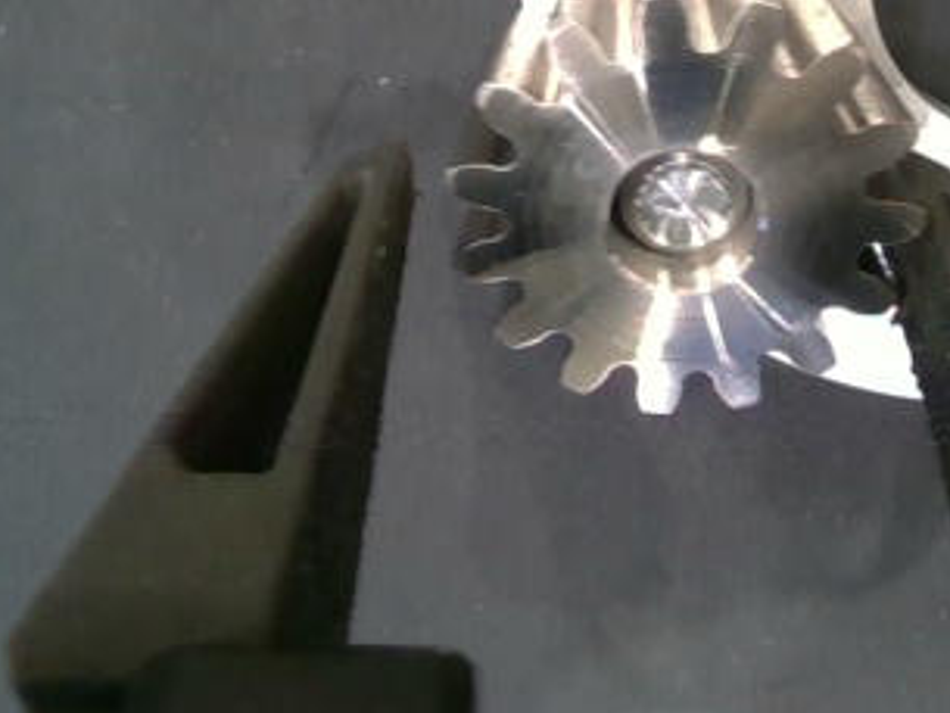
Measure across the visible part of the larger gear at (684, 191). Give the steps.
Actual size ≈ 4.5 cm
Edge pixels: (556, 336), (838, 19)
Size in the image = √((838 - 556)² + (336 - 19)²) = 424 px
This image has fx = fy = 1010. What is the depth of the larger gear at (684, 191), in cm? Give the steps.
Depth = focal length · actual size / size in the image = 1010 · 4.5 / 424 = 10.7 cm
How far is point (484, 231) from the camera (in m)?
0.110
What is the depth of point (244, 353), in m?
0.089
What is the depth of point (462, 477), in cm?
17.7
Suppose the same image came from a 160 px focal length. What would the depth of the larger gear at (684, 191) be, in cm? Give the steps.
Depth = focal length · actual size / size in the image = 160 · 4.5 / 424 = 1.7 cm
